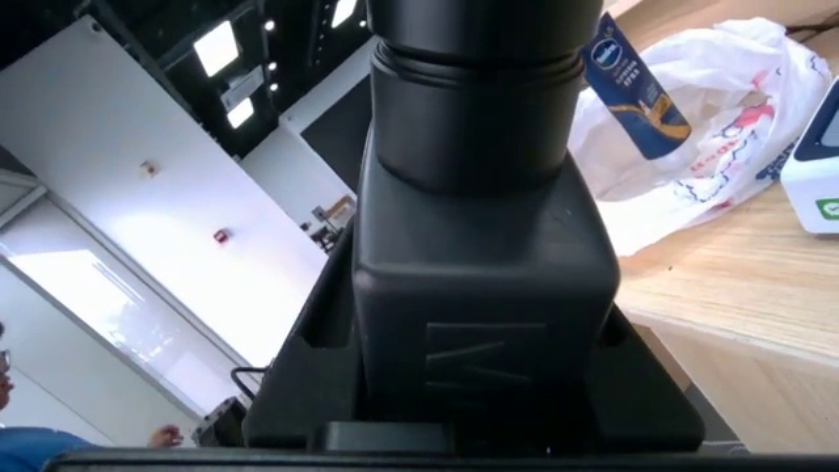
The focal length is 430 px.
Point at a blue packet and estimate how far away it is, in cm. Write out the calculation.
Location: (624, 84)
Edge pixels: (606, 105), (651, 73)
Apparent size = sqrt((651 - 606)^2 + (105 - 73)^2) = 55 px
True size ≈ 6.4 cm
Depth = focal length * true size / apparent size = 430 * 6.4 / 55 = 50.0 cm
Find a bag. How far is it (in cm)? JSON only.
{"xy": [743, 79], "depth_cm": 47.0}
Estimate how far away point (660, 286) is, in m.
0.386
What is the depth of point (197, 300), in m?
3.809
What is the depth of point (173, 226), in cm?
363.6
